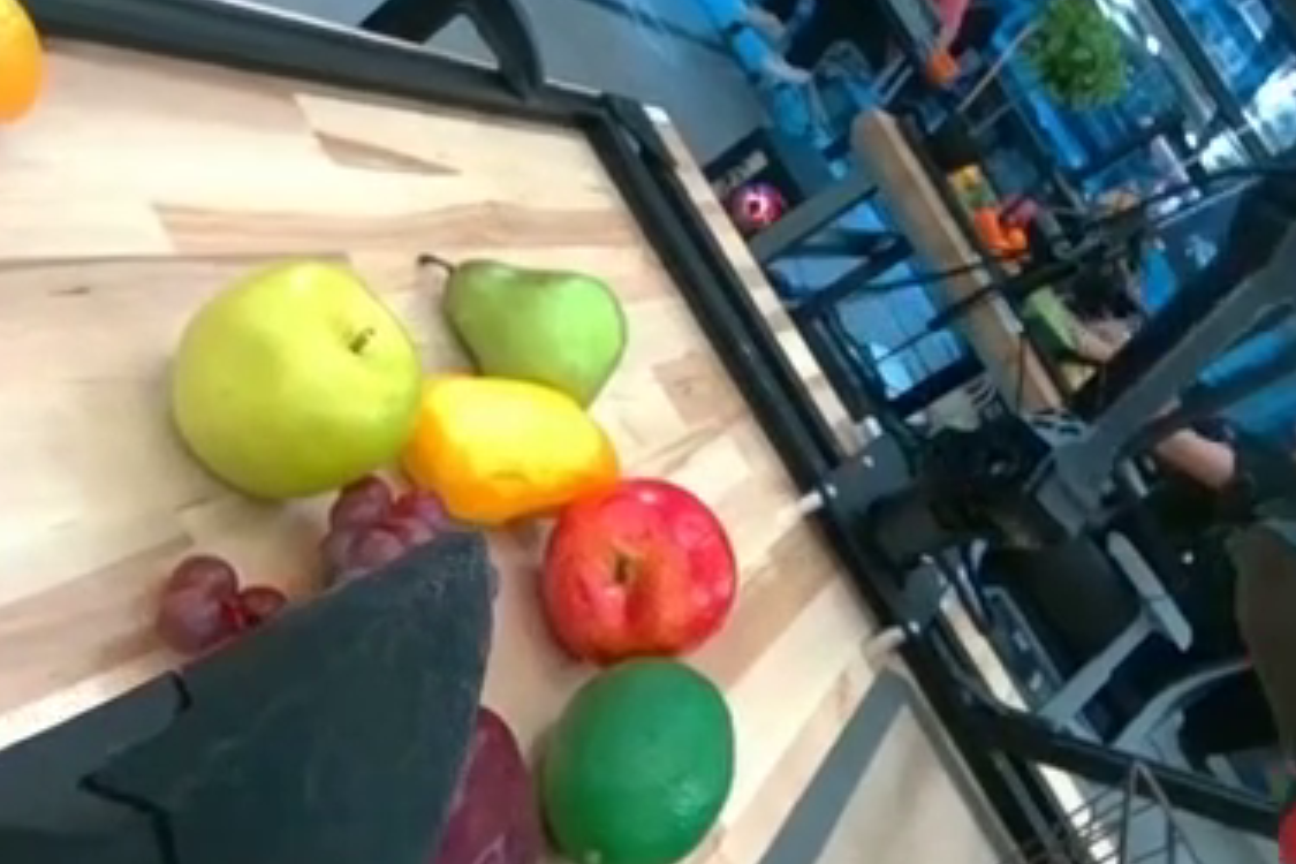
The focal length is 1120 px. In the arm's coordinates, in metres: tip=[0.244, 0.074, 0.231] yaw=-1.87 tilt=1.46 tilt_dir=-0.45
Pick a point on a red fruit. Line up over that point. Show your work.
Red fruit: at (641, 565)
Where the gripper would land: below the picture
Offset right in the picture ≈ 0.144 m
Offset up in the picture ≈ 0.268 m
Picture right, in the arm's axes = (cos(yaw), sin(yaw)) = (cos(-1.87), sin(-1.87)) = (-0.295, -0.956)
Picture up, in the arm's axes = (-sin(yaw), cos(yaw)) = (0.956, -0.295)
Move = offset right * picture right + offset up * picture up = 0.144 * (-0.295, -0.956) + 0.268 * (0.956, -0.295) = (0.214, -0.217) m
Goal = tip + move = (0.244, 0.074) + (0.214, -0.217) = (0.458, -0.143) m
Length of the move = sqrt(0.214^2 + (-0.217)^2) = 0.305 m
Lined up before moving (within 0.02 m)? 0.305 >= 0.02, so no
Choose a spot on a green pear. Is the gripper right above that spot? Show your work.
Green pear: at (540, 326)
Where the gripper would land: below the picture
Offset right in the picture ≈ 0.068 m
Offset up in the picture ≈ 0.369 m
Picture right, in the arm's axes = (cos(yaw), sin(yaw)) = (cos(-1.87), sin(-1.87)) = (-0.295, -0.956)
Picture up, in the arm's axes = (-sin(yaw), cos(yaw)) = (0.956, -0.295)
Move = offset right * picture right + offset up * picture up = 0.068 * (-0.295, -0.956) + 0.369 * (0.956, -0.295) = (0.333, -0.174) m
Goal = tip + move = (0.244, 0.074) + (0.333, -0.174) = (0.577, -0.100) m
Length of the move = sqrt(0.333^2 + (-0.174)^2) = 0.376 m
Lined up (within 0.02 m)? 0.376 >= 0.02, so no
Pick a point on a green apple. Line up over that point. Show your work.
Green apple: at (295, 374)
Where the gripper would land: below the picture
Offset right in the picture ≈ -0.009 m
Offset up in the picture ≈ 0.218 m
Picture right, in the arm's axes = (cos(yaw), sin(yaw)) = (cos(-1.87), sin(-1.87)) = (-0.295, -0.956)
Picture up, in the arm's axes = (-sin(yaw), cos(yaw)) = (0.956, -0.295)
Move = offset right * picture right + offset up * picture up = -0.009 * (-0.295, -0.956) + 0.218 * (0.956, -0.295) = (0.211, -0.056) m
Goal = tip + move = (0.244, 0.074) + (0.211, -0.056) = (0.455, 0.018) m
Length of the move = sqrt(0.211^2 + (-0.056)^2) = 0.218 m
Lined up before moving (within 0.02 m)? 0.218 >= 0.02, so no
